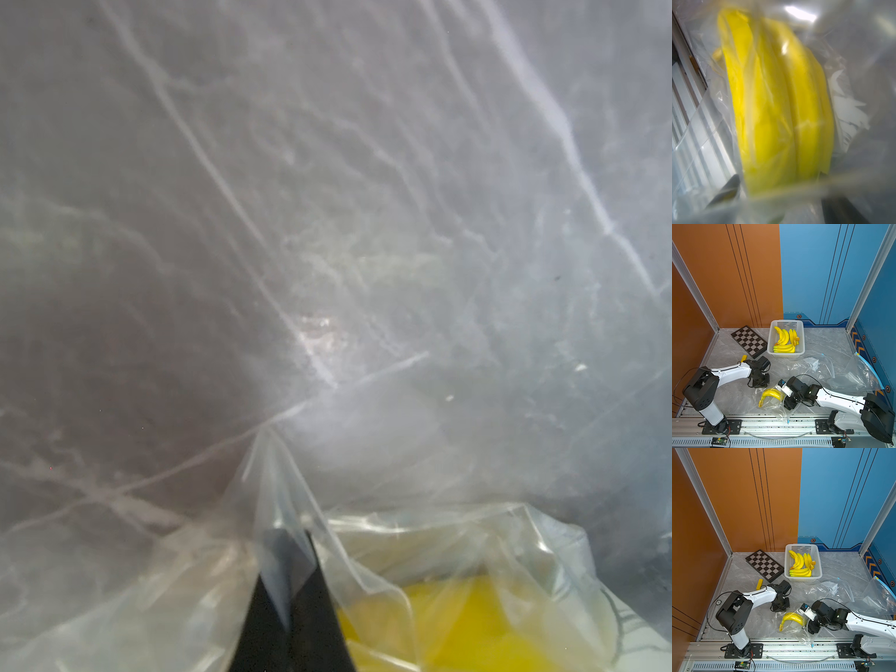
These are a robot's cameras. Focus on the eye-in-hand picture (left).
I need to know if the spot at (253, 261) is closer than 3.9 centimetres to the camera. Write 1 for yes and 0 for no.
0
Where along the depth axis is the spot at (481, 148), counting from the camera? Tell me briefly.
Approximately 6.9 centimetres.
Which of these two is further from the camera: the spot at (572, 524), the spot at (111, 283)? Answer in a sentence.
I'd go with the spot at (572, 524).
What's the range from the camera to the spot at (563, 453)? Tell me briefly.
About 12.4 centimetres from the camera.
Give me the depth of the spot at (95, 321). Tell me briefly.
6.0 centimetres, roughly.
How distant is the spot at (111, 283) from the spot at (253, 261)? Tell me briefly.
Somewhere around 2.3 centimetres.
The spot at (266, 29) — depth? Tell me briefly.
5.1 centimetres.
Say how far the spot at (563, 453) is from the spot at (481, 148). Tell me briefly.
Looks like 9.3 centimetres.
